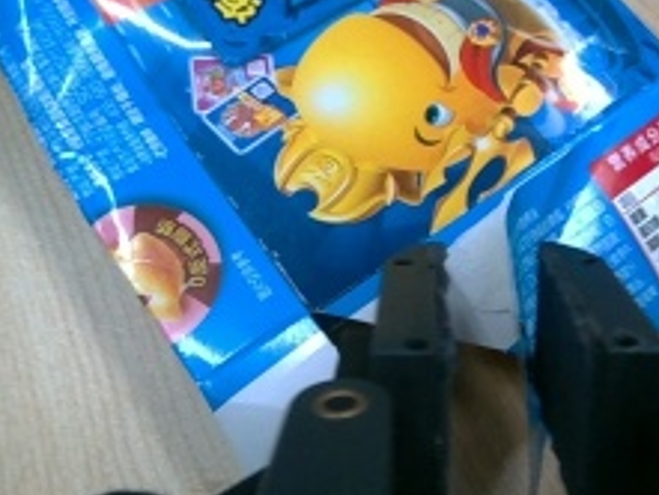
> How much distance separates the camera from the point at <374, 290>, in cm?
9.6 centimeters
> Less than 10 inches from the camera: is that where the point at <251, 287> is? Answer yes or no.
yes
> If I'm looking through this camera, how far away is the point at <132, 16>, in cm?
12.7 centimeters
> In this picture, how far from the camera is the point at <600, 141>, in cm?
11.3 centimeters
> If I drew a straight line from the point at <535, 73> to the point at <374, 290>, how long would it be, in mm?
57 millimeters
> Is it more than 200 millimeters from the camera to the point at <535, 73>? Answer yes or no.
no
